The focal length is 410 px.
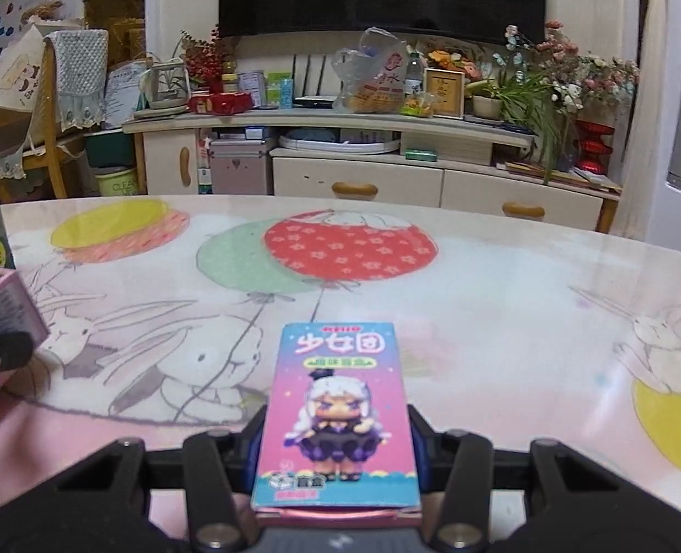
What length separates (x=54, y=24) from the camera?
105.7 cm

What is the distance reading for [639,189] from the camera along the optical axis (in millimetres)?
986

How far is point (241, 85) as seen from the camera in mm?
1286

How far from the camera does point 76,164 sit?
1538mm

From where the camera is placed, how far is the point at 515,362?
0.645 feet

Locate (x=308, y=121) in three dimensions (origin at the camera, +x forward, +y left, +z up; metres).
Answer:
(1.194, 0.096, 0.476)

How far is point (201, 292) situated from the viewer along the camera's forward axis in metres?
0.253

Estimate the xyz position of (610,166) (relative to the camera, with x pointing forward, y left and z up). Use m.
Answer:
(1.193, -0.948, 0.418)

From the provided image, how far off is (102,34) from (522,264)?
1.775 meters

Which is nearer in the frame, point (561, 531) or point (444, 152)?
point (561, 531)

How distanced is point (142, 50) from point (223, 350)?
1767 millimetres

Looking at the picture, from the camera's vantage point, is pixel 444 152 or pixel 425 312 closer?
pixel 425 312

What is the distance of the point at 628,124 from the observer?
1.087 metres

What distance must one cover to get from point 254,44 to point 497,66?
34.37 inches

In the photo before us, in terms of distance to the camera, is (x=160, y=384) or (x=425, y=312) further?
(x=425, y=312)

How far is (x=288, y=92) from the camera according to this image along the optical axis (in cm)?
131.5

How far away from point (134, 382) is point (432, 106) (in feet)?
3.947

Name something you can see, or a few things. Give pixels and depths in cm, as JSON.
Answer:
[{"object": "table", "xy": [508, 291], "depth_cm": 26.1}, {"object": "TV cabinet", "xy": [398, 178], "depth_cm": 119.0}, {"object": "tall blue-and-pink doll box", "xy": [338, 417], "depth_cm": 10.3}]
